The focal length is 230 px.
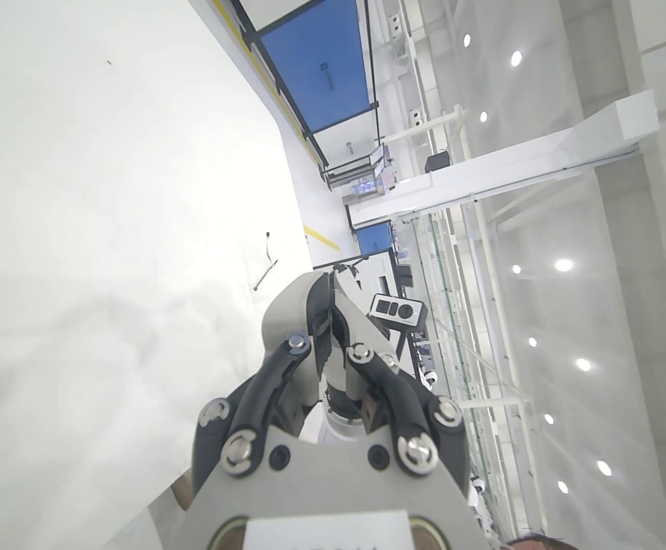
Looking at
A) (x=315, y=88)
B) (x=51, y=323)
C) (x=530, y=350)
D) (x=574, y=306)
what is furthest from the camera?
(x=530, y=350)

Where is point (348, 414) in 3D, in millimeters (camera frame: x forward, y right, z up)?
(234, 23, -135)

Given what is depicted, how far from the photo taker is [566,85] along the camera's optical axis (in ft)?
8.18

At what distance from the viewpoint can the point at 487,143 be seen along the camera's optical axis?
3.40 metres

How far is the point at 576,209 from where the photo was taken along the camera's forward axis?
2717mm

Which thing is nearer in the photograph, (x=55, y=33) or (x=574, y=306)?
(x=55, y=33)

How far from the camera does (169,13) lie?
0.27 m

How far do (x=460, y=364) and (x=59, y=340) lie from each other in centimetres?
508.3

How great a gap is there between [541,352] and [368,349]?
4662 mm

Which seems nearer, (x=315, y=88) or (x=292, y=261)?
(x=292, y=261)

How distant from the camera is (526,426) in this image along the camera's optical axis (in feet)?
12.19

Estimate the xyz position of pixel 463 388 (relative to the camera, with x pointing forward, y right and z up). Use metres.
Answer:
(4.240, 2.510, -1.980)

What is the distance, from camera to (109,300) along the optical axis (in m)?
0.16

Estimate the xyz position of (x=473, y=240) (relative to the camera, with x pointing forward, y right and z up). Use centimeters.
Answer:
(392.5, 248.5, 67.6)

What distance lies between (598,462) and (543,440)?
70.6 centimetres

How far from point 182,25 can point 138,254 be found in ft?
1.03

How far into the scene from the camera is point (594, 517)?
307.4 cm

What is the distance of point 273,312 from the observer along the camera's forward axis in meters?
0.10

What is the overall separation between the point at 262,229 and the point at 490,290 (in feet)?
14.85

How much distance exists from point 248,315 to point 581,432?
485.7cm

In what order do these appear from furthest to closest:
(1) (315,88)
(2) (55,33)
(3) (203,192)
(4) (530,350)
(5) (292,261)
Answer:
1. (4) (530,350)
2. (1) (315,88)
3. (5) (292,261)
4. (3) (203,192)
5. (2) (55,33)

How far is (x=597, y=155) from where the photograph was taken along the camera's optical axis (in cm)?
236.1

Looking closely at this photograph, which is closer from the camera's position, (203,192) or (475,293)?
(203,192)
